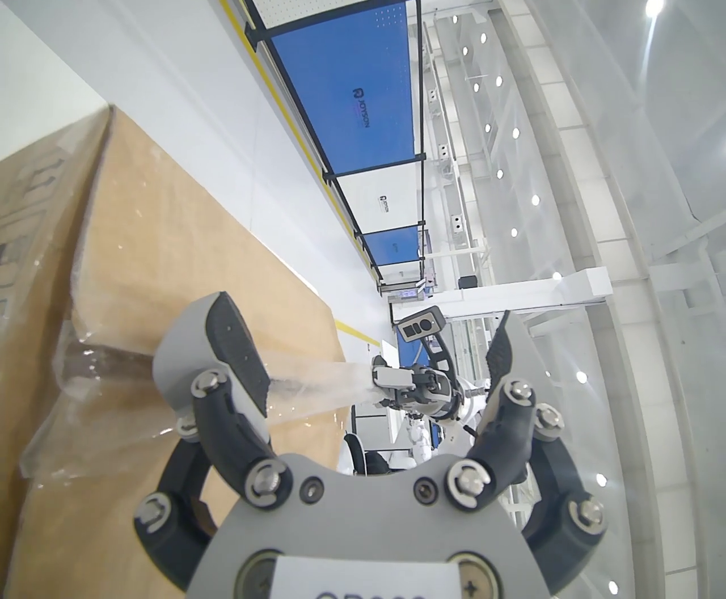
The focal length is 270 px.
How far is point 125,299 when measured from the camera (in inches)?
4.25

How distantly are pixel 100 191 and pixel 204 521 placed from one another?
0.13m

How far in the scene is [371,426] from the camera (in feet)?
9.76

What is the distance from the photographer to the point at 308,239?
8.154 feet

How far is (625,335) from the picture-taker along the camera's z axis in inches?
165.73

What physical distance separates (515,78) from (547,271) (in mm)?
4376

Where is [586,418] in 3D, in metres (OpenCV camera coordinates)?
(4.228, 2.326, 5.053)

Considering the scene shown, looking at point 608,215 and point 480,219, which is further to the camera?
point 480,219

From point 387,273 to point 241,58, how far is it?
15.158 feet

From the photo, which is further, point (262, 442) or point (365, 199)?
point (365, 199)

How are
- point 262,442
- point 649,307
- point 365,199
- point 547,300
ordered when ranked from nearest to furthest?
point 262,442 < point 365,199 < point 649,307 < point 547,300

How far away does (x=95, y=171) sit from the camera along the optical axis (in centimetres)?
10.4

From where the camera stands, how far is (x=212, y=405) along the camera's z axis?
0.07 metres

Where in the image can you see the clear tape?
[317,380]

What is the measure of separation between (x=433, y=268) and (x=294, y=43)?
5663 mm

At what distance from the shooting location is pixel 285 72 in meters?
1.99

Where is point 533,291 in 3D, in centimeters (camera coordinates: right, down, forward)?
(332.1, -17.6, 542.1)

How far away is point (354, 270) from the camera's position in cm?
414.1
